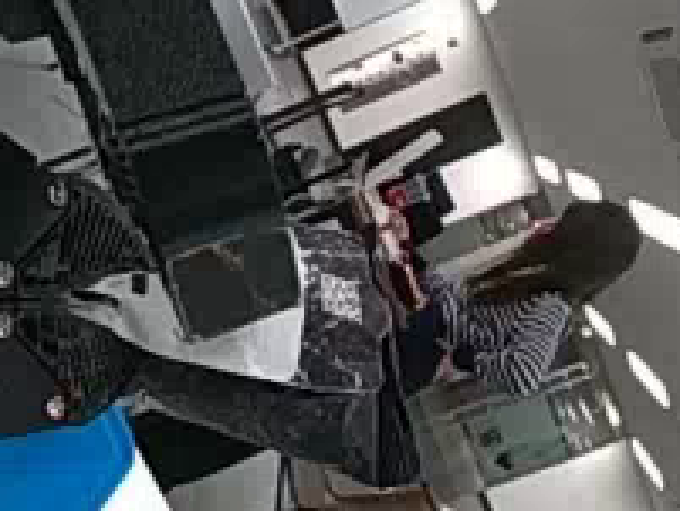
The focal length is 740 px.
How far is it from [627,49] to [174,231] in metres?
4.994

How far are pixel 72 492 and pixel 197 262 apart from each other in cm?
42.0

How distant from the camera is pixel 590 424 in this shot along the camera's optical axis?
6.673m

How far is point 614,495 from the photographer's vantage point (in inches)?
256.62

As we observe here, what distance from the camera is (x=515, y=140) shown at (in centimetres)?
677.7

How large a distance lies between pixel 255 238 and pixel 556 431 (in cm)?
709.0

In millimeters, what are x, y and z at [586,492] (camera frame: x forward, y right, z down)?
(6583, 2289, 2199)

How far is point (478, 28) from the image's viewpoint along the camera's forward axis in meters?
6.504

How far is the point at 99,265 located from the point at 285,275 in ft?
0.150

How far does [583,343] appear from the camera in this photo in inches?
267.42

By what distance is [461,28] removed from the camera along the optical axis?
6.505m

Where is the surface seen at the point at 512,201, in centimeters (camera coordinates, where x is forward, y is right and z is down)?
(683.9, 161.7, -50.2)

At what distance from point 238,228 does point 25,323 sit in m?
0.052

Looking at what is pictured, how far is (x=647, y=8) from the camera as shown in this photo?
4122 millimetres

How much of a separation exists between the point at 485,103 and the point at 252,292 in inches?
269.39

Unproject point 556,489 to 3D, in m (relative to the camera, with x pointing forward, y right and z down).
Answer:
(6.644, 2.020, 2.181)

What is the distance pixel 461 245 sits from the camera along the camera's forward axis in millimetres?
6930

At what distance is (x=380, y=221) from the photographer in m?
1.957
